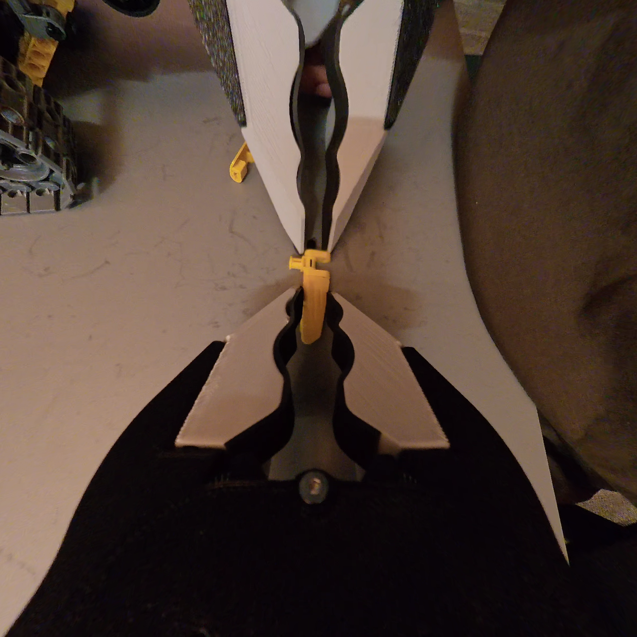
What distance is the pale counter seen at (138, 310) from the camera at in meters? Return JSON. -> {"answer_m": 0.137}
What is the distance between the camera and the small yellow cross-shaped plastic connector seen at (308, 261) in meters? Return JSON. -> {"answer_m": 0.152}
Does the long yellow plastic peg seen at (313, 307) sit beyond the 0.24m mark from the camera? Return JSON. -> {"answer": false}
